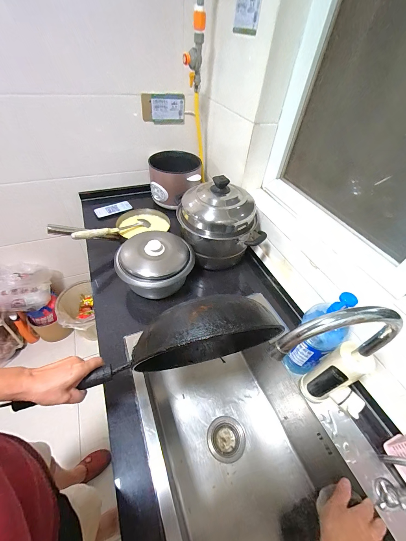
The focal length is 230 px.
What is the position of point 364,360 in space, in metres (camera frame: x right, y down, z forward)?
(0.294, 0.163, 0.418)

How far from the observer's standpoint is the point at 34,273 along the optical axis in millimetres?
1101

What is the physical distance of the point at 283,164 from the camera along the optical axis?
775 millimetres

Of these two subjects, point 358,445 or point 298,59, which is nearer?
point 358,445

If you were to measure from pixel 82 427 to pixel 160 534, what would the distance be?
0.813 meters

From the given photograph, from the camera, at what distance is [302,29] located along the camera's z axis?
0.595 meters

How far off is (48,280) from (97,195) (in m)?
0.504

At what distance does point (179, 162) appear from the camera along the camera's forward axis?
1.076 meters

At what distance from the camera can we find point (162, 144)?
3.845 feet

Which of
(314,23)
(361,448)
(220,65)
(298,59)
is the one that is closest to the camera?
(361,448)

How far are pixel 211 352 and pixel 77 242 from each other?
1.188 meters

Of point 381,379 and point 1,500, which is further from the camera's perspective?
point 381,379

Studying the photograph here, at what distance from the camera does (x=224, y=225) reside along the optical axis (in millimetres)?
683

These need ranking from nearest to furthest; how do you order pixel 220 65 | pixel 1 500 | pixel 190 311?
pixel 1 500 < pixel 190 311 < pixel 220 65

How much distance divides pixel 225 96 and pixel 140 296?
0.836 metres

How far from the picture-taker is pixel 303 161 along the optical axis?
0.740 metres

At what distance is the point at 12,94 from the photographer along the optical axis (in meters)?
0.838

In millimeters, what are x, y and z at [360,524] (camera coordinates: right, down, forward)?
(245, 394, 356)

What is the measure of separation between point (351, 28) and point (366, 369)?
0.764 metres

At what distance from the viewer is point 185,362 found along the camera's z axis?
0.614m

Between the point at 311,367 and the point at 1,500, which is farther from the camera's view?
the point at 311,367

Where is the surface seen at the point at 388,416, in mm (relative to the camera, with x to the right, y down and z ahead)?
(408, 322, 506)

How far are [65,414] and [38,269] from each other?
682 millimetres
